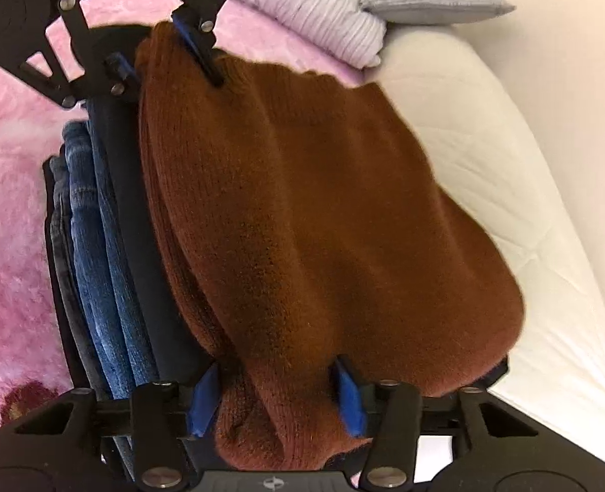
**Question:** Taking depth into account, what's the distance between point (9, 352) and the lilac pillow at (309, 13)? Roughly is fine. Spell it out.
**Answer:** eight hundred twelve millimetres

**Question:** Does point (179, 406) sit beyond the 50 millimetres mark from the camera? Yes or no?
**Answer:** yes

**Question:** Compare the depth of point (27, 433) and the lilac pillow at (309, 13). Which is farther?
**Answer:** the lilac pillow at (309, 13)

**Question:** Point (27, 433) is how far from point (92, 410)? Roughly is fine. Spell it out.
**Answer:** eighteen millimetres

